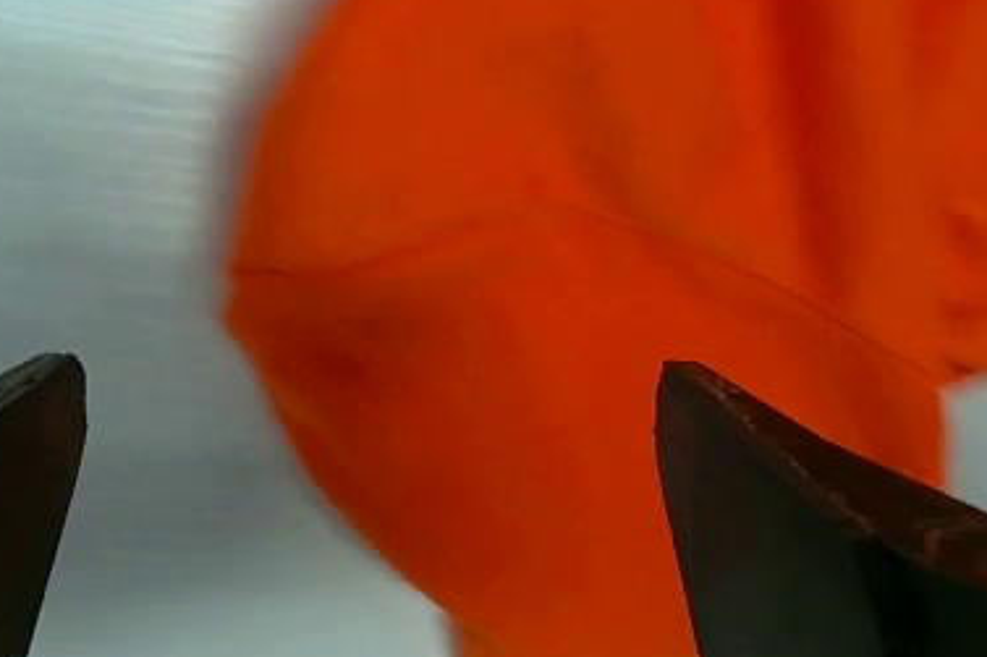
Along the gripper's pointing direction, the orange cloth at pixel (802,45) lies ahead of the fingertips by 100 millimeters.
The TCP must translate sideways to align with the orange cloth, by 93 millimeters to the right.
